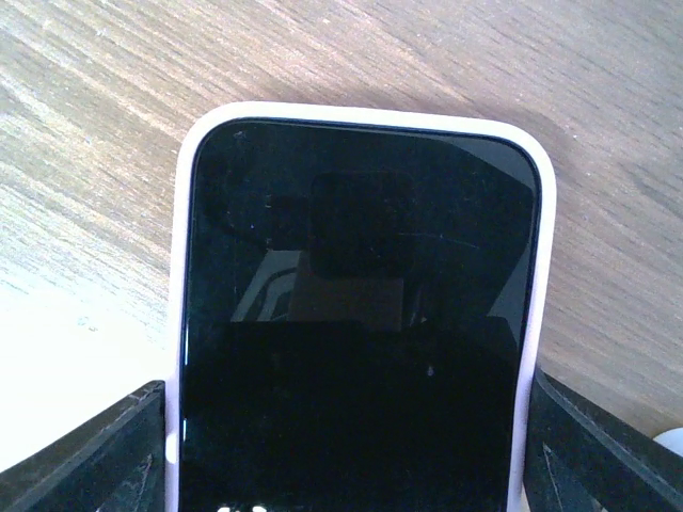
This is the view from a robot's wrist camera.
Question: Determine whether the point at column 24, row 409 is positioned at a distance of less than 20cm from the camera. Write 1 for yes and 0 for no.
Answer: 1

Question: For this image, determine the depth of the point at column 334, row 223. In cm, please.
Answer: 8.1cm

Question: What's the depth to the point at column 620, row 222? In cm, please.
Answer: 9.3cm

Question: Between the point at column 620, row 222 and the point at column 334, row 223, how far is it? In cm, please.
Answer: 6.5cm

Question: Where along the depth axis is the point at column 49, row 227, counting from the camera? In cm, please.
Answer: 9.4cm

